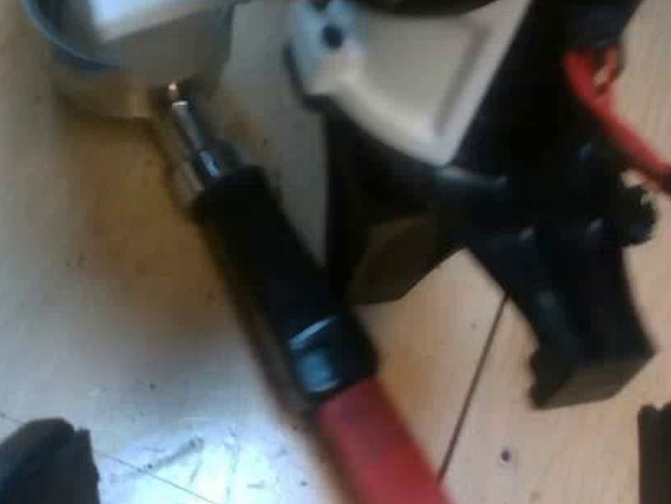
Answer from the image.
distance from camera to the holder at (234, 198): 0.29 metres
the spot at (193, 416) distance to camera: 0.29 metres
the spot at (46, 292) distance to camera: 0.29 metres
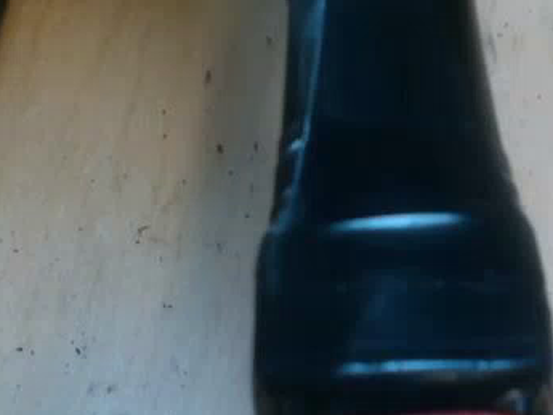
distance from camera to the wooden table at (84, 286): 0.27 metres
the spot at (255, 98) distance to camera: 0.30 metres
the spot at (116, 327) distance to camera: 0.27 metres
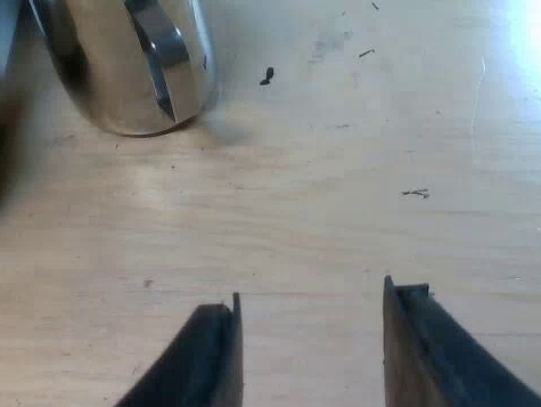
distance from camera to the spot at (114, 276): 0.31 metres
the spot at (297, 243) distance to camera: 0.32 metres
the spot at (429, 327) distance to camera: 0.11 metres
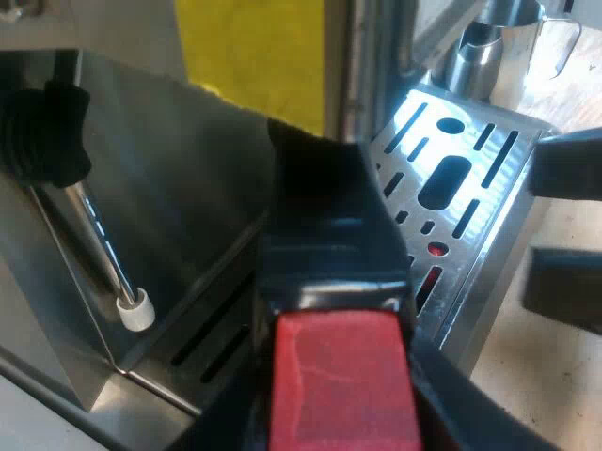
distance from camera to the spot at (182, 407): 0.24 metres
the light tabletop at (555, 375) distance to camera: 0.32 metres
the spot at (5, 115) distance to camera: 0.16 metres
